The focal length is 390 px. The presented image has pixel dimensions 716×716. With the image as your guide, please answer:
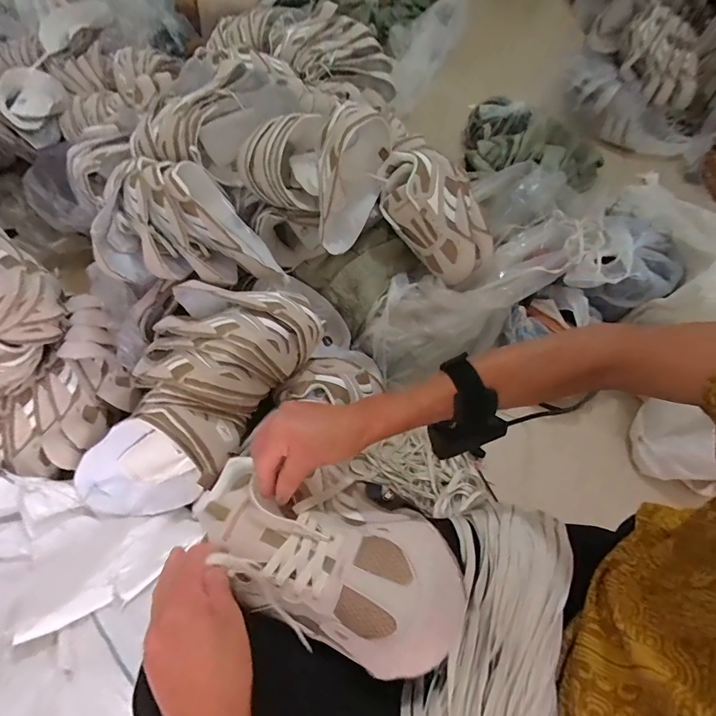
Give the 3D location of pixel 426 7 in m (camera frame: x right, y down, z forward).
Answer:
(0.305, -1.562, 1.727)

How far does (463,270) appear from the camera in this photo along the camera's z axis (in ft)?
2.621

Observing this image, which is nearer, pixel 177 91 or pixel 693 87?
pixel 177 91

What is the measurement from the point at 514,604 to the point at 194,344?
0.542 meters

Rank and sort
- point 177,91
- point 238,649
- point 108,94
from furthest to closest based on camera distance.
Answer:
point 108,94 > point 177,91 > point 238,649

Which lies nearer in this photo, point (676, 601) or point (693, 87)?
point (676, 601)

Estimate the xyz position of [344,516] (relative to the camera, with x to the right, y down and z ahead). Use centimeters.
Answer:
(-1.3, 14.7, 35.8)

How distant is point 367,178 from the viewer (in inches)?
29.96

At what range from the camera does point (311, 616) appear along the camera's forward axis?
0.303 m

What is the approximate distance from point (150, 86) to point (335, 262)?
669 mm

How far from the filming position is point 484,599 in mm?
325

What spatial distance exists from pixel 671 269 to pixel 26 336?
1.227 metres

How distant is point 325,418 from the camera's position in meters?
0.323

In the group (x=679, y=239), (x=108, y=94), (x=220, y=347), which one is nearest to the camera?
(x=220, y=347)

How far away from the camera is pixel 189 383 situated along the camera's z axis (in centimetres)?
60.2

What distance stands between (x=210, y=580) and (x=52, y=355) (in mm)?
675

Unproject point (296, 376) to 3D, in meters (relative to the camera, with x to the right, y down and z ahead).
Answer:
(-0.117, 0.035, 0.734)

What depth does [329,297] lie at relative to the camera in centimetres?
82.2

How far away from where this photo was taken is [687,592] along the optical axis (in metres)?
0.255

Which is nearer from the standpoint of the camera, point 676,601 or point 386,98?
point 676,601

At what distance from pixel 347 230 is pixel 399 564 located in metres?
0.628

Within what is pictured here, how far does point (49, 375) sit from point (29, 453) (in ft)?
0.452

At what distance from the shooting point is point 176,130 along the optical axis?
0.712 metres
